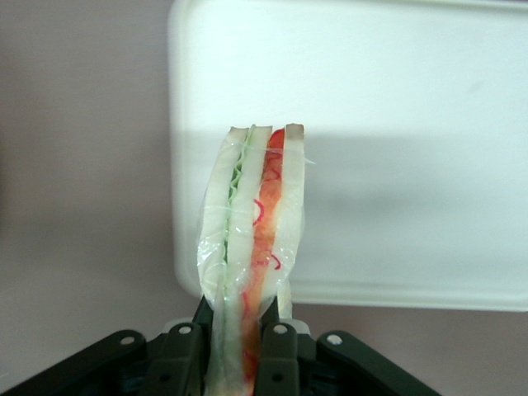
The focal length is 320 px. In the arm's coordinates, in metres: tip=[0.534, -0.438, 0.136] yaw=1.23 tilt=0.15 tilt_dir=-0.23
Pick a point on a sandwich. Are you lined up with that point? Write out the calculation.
Sandwich: pixel (256, 214)
Going straight down, the gripper lands at: (242, 304)
Offset right in the image ~ 0.009 m
Offset up in the image ~ 0.055 m
Image right, in the arm's axes = (cos(yaw), sin(yaw)) = (cos(1.23), sin(1.23)) = (0.334, 0.942)
Image up, in the arm's axes = (-sin(yaw), cos(yaw)) = (-0.942, 0.334)
Move = offset right * image right + offset up * image up = 0.009 * (0.334, 0.942) + 0.055 * (-0.942, 0.334) = (-0.049, 0.027) m
Goal = tip + move = (0.534, -0.438) + (-0.049, 0.027) = (0.485, -0.411) m
Distance to move = sqrt((-0.049)**2 + 0.027**2) = 0.056 m
Lined up (within 0.02 m)? 0.056 >= 0.02, so no
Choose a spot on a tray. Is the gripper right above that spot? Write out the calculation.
Tray: pixel (371, 124)
Going straight down, the gripper lands at: (242, 304)
Offset right in the image ~ 0.106 m
Offset up in the image ~ 0.078 m
Image right, in the arm's axes = (cos(yaw), sin(yaw)) = (cos(1.23), sin(1.23)) = (0.334, 0.942)
Image up, in the arm's axes = (-sin(yaw), cos(yaw)) = (-0.942, 0.334)
Move = offset right * image right + offset up * image up = 0.106 * (0.334, 0.942) + 0.078 * (-0.942, 0.334) = (-0.038, 0.126) m
Goal = tip + move = (0.534, -0.438) + (-0.038, 0.126) = (0.496, -0.312) m
Distance to move = sqrt((-0.038)**2 + 0.126**2) = 0.132 m
Lined up (within 0.02 m)? 0.132 >= 0.02, so no
